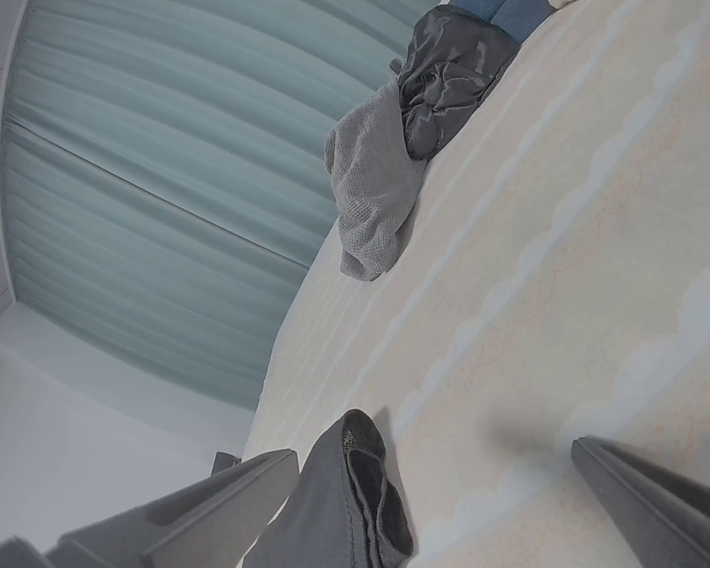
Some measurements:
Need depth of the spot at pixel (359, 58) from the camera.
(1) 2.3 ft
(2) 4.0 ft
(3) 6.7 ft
2
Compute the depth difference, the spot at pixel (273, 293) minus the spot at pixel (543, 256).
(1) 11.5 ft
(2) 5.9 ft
2
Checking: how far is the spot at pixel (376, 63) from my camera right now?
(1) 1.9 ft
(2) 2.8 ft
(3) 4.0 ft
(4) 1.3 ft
3
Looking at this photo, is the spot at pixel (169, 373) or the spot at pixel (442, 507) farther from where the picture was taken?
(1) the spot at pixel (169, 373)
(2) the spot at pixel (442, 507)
1
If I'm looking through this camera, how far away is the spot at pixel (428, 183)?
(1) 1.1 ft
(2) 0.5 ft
1
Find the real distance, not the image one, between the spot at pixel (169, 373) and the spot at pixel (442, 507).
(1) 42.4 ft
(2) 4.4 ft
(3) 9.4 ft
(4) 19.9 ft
3
